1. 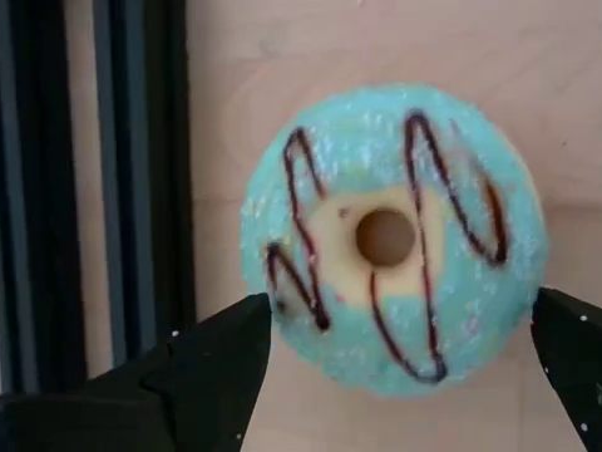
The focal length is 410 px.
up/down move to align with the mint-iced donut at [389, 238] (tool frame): 17 millimetres up
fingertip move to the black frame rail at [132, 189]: 91 millimetres left, 21 millimetres up, 42 millimetres forward
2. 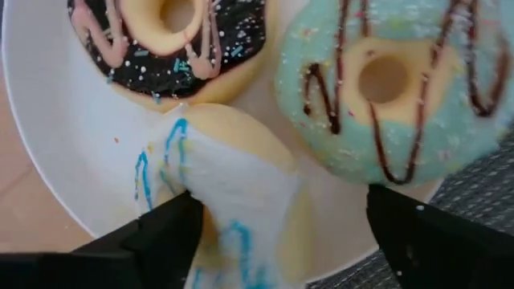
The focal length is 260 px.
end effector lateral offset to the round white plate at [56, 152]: 103 millimetres left
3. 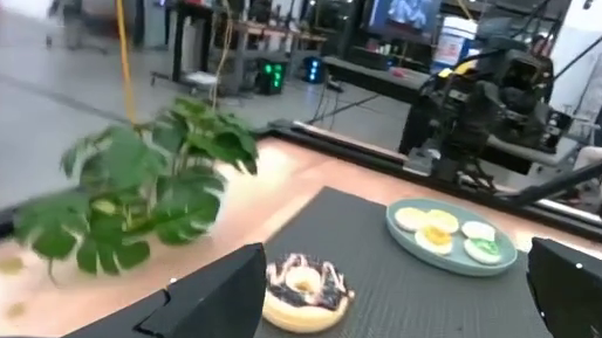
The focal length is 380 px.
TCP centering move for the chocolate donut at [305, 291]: 56 millimetres left, 141 millimetres down
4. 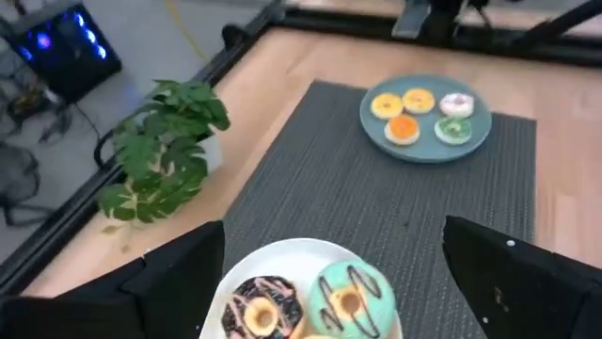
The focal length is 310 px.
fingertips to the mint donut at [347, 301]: 31 millimetres right, 159 millimetres down, 136 millimetres forward
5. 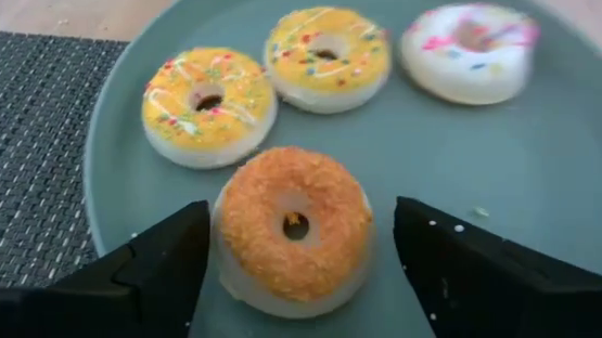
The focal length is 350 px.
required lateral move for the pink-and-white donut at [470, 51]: right
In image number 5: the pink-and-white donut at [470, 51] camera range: 131 millimetres
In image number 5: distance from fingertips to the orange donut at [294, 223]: 11 millimetres
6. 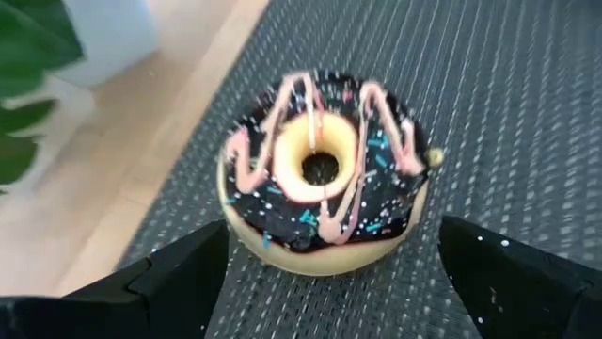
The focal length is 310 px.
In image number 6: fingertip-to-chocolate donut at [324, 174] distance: 36 millimetres
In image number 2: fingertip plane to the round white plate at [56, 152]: 13 millimetres
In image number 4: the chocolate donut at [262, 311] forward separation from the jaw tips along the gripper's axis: 139 millimetres
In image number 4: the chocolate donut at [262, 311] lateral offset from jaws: 52 millimetres left
